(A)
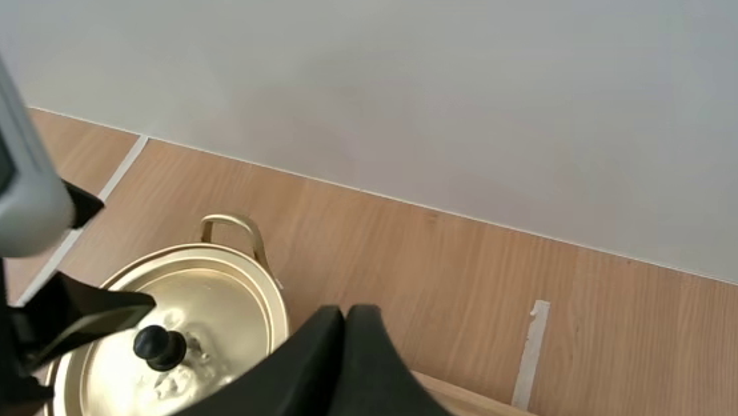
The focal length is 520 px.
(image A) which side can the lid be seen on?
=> left
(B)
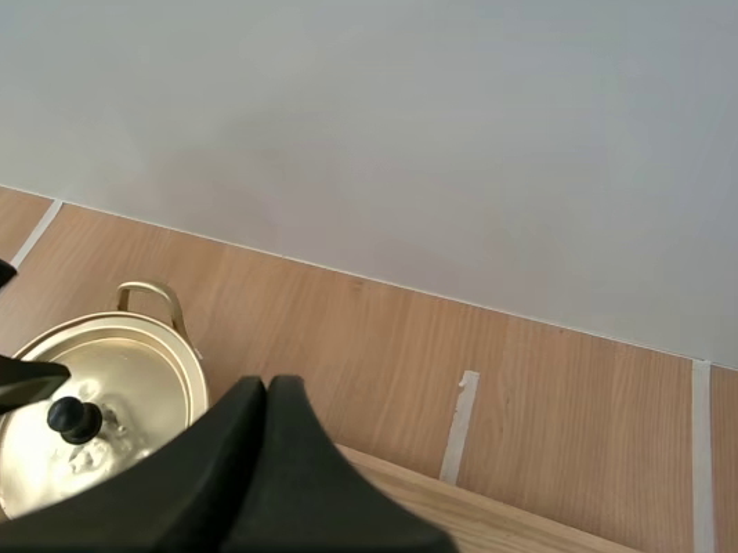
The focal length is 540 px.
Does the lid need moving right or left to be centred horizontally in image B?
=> right
